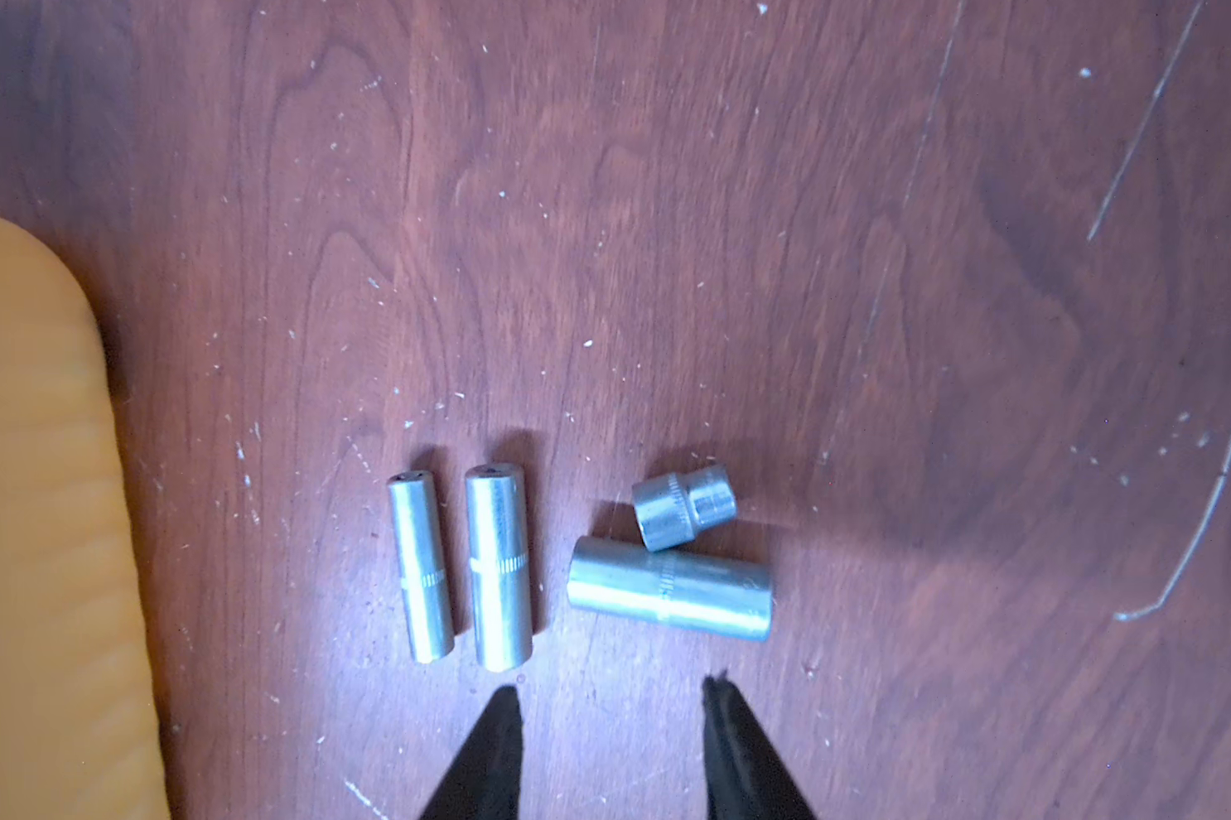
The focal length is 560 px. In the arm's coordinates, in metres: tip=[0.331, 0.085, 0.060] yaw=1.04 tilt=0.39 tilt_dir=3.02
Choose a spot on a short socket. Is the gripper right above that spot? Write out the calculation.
Short socket: at (683, 505)
Going straight down, the gripper lands at: (654, 623)
Gap right in the image ~ 0.007 m
Gap up in the image ~ 0.026 m
Image right, in the arm's axes = (cos(yaw), sin(yaw)) = (cos(1.04), sin(1.04)) = (0.506, 0.862)
Image up, in the arm's axes = (-sin(yaw), cos(yaw)) = (-0.862, 0.506)
Move = gap right * image right + gap up * image up = 0.007 * (0.506, 0.862) + 0.026 * (-0.862, 0.506) = (-0.019, 0.019) m
Goal = tip + move = (0.331, 0.085) + (-0.019, 0.019) = (0.312, 0.104) m
Length of the move = sqrt((-0.019)**2 + 0.019**2) = 0.027 m
Lined up (within 0.02 m)? 0.027 >= 0.02, so no
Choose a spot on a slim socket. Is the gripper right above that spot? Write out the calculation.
Slim socket: at (412, 488)
Going straight down, the gripper lands at: (654, 623)
Gap right in the image ~ -0.062 m
Gap up in the image ~ 0.025 m
Image right, in the arm's axes = (cos(yaw), sin(yaw)) = (cos(1.04), sin(1.04)) = (0.506, 0.862)
Image up, in the arm's axes = (-sin(yaw), cos(yaw)) = (-0.862, 0.506)
Move = gap right * image right + gap up * image up = -0.062 * (0.506, 0.862) + 0.025 * (-0.862, 0.506) = (-0.053, -0.041) m
Goal = tip + move = (0.331, 0.085) + (-0.053, -0.041) = (0.278, 0.044) m
Length of the move = sqrt((-0.053)**2 + (-0.041)**2) = 0.067 m
Lined up (within 0.02 m)? 0.067 >= 0.02, so no
